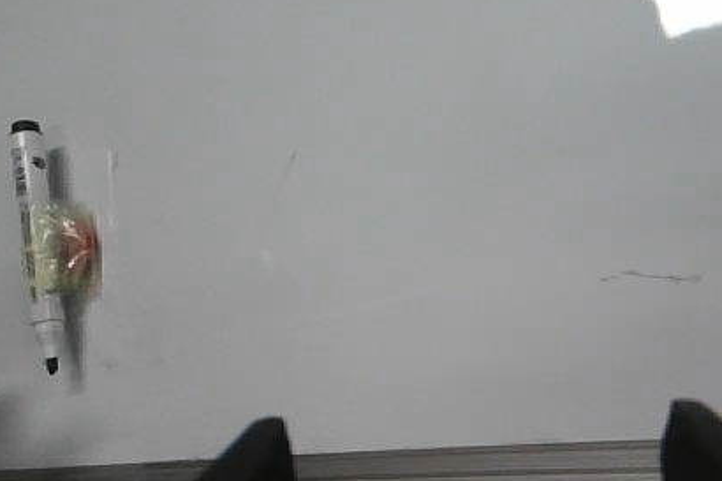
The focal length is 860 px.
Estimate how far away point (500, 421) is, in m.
0.333
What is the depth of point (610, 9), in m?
0.336
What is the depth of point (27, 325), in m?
0.455
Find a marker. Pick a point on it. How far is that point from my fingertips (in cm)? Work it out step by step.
Where the fingertips would meet: pixel (482, 473), depth ≈ 11.7 cm
Marker: pixel (30, 159), depth ≈ 44.4 cm
Forward = object depth − fingertip depth = 44.4 − 11.7 = 32.7 cm
Right of the fingertips ≈ -22.9 cm
Down from the fingertips ≈ -7.2 cm
Distance = √(forward² + right² + down²) = √(32.7² + (-22.9)² + (-7.2)²) = 40.6 cm
